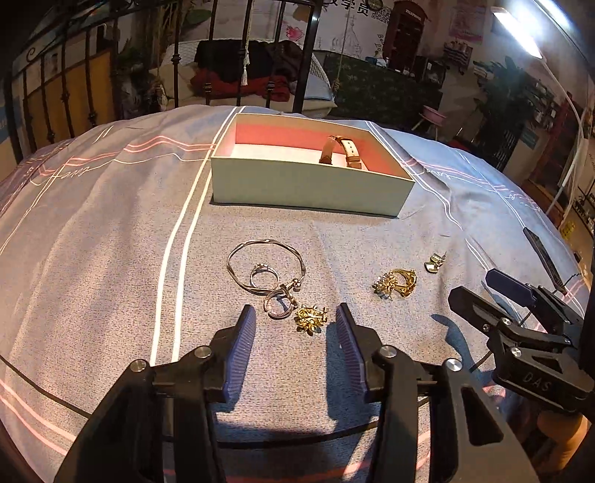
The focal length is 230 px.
d(the pale green box near (x=312, y=185), the gold flower earring near (x=310, y=319)) (mm):
121
the spot at (x=473, y=331) vs the pale green box near (x=312, y=185) nearer camera:
spot at (x=473, y=331)
the spot at (x=161, y=291) / the spot at (x=168, y=301) distance (mm):
9
the gold flower earring near (x=310, y=319) observed depth (mm):
136
the spot at (x=308, y=93) distance from viewpoint (mm):
1178
depth order the spot at (x=383, y=163) vs the spot at (x=273, y=340) - farther:
spot at (x=383, y=163)
